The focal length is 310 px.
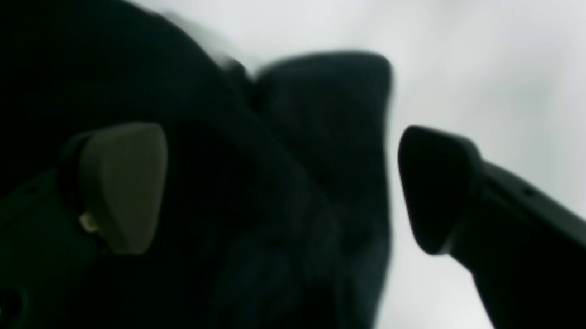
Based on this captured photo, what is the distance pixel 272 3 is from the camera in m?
0.204

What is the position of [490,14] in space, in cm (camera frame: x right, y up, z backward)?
(12.1, 9.3, -19.2)

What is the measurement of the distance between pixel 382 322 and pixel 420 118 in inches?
5.04

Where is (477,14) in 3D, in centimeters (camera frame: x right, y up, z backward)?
(11.4, 9.3, -19.3)

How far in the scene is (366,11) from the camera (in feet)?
0.655

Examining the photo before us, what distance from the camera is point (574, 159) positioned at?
18.5cm

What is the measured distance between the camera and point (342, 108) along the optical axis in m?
0.151

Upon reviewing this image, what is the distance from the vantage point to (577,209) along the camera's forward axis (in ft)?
0.608

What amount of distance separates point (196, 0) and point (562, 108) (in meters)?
0.241

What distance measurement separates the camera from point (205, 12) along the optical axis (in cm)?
20.7

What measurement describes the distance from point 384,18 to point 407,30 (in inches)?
0.65

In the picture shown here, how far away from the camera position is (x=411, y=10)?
197mm

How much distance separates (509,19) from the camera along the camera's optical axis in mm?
191

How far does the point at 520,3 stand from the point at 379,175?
146 millimetres

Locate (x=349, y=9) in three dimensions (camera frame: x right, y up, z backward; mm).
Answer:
(37, 101, -201)

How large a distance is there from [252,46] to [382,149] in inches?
4.45

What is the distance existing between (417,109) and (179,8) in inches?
6.83

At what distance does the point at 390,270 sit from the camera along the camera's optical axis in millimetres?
171
